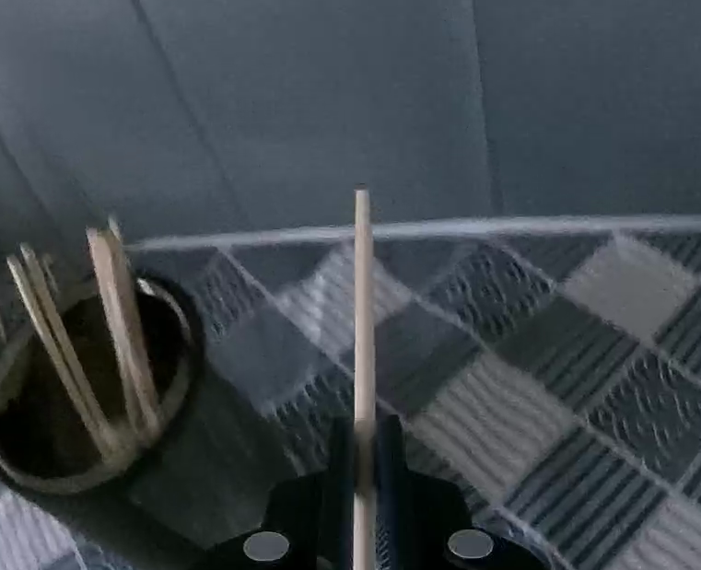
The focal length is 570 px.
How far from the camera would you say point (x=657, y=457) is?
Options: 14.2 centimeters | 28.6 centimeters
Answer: 28.6 centimeters
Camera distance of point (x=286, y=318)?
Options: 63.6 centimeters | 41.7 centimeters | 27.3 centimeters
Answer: 41.7 centimeters
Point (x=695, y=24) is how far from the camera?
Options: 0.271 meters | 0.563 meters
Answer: 0.271 meters
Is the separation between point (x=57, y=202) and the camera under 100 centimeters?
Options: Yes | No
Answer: Yes
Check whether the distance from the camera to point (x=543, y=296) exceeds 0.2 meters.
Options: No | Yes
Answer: Yes
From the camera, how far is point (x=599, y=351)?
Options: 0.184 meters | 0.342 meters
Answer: 0.342 meters
